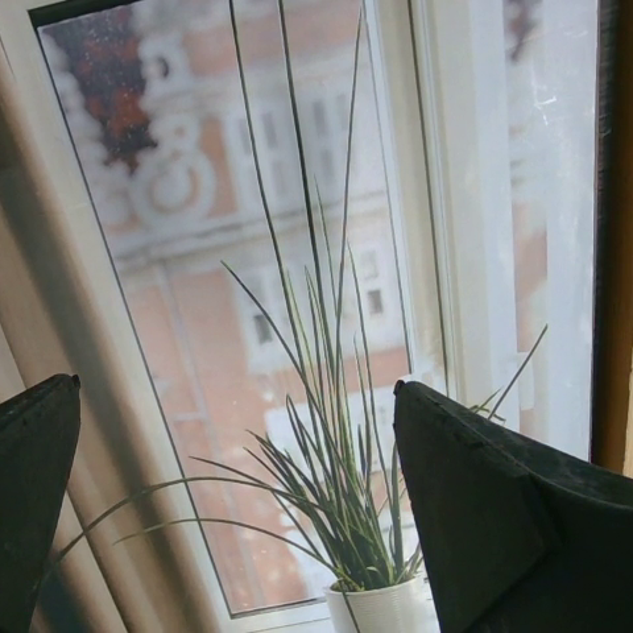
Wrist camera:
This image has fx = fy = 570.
remaining gripper advance to the pane at 153,115? Approximately 0.084 m.
left or right to line up w/ the pane at 153,115? Left.
